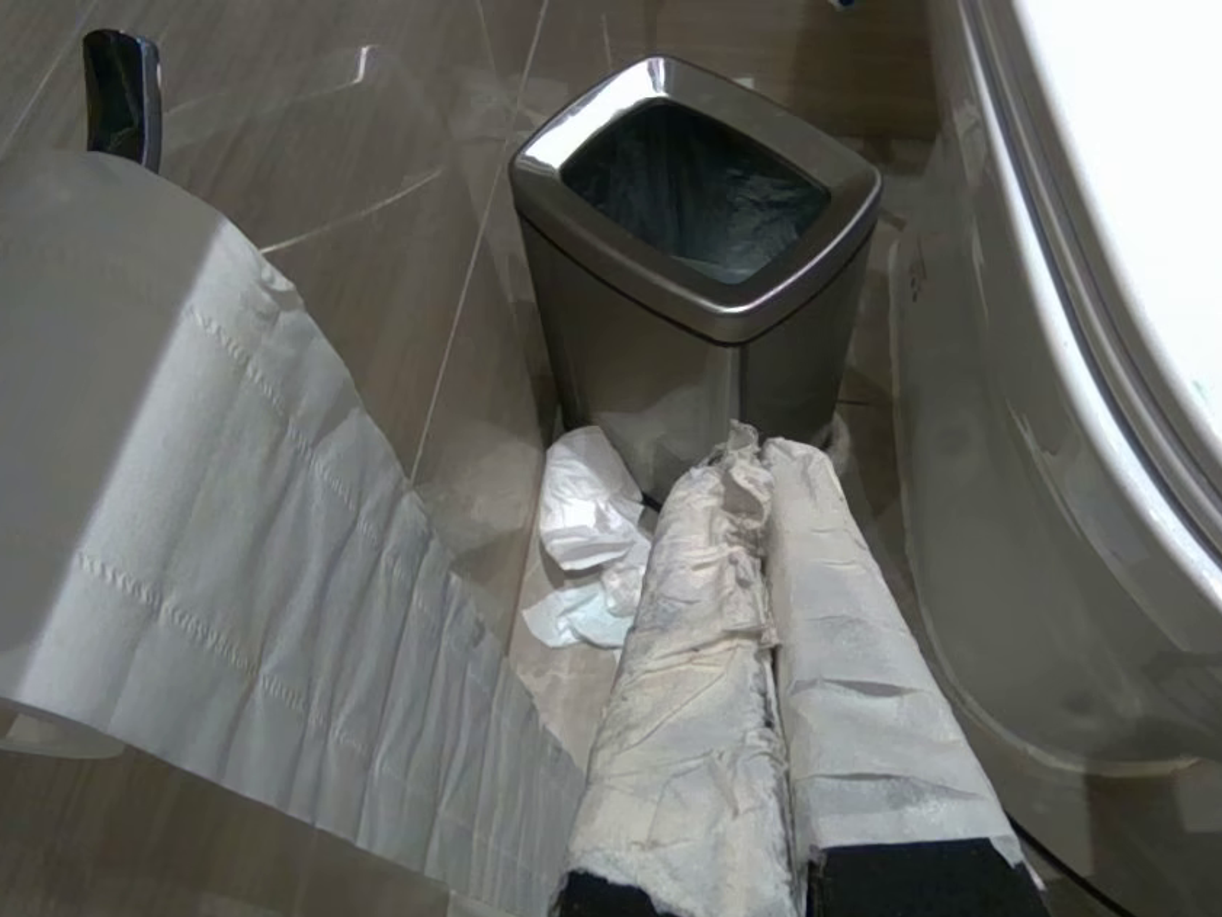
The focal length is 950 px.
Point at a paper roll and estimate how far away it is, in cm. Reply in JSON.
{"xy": [105, 539], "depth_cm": 16.4}
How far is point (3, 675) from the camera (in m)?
0.147
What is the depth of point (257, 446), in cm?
20.2
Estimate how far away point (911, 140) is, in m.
1.002
